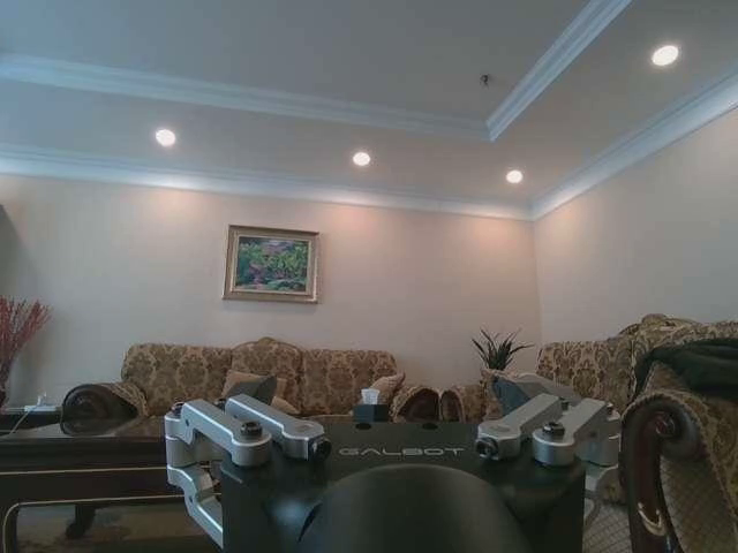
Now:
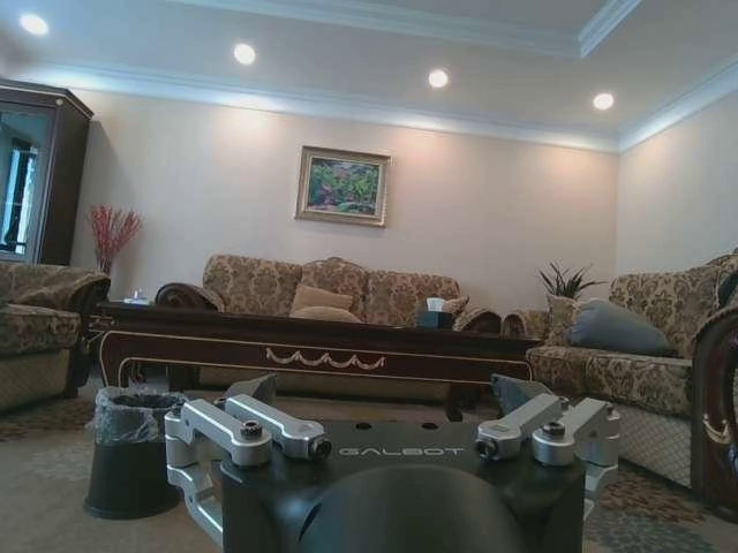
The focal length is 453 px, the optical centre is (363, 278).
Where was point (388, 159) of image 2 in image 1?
[316, 235]
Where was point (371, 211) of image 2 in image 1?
[302, 287]
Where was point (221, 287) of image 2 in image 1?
[143, 379]
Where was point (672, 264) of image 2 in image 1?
[591, 325]
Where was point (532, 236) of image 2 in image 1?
[461, 304]
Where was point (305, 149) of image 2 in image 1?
[231, 228]
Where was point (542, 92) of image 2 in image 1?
[459, 170]
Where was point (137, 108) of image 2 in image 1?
[48, 191]
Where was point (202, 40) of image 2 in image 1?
[119, 125]
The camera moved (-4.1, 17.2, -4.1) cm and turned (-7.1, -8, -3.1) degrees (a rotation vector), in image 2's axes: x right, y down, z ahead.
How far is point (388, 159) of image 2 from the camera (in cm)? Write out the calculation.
In image 1: (316, 235)
Lens distortion: small
Corrected for the turn = (316, 235) rotated by (7.1, 8, 3.1) degrees = (383, 177)
Shift in y = 177 - 159 = 18 px
Pixels from centre = 177 - 278 = -101 px
Depth = (focal length * move down - pixels from centre * move ahead) / shift = (453 * 17.2 - (-101) * (-4.1)) / 18 = (7791.6 - 414.1) / 18 = 7377.5 / 18 = 409.9 cm
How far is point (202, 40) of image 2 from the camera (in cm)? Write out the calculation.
In image 1: (119, 125)
Lens distortion: small
Corrected for the turn = (119, 125) rotated by (7.1, 8, 3.1) degrees = (195, 60)
Shift in y = 60 - 40 = 20 px
Pixels from centre = 60 - 278 = -218 px
Depth = (focal length * move down - pixels from centre * move ahead) / shift = (453 * 17.2 - (-218) * (-4.1)) / 20 = (7791.6 - 893.8) / 20 = 6897.8 / 20 = 344.9 cm
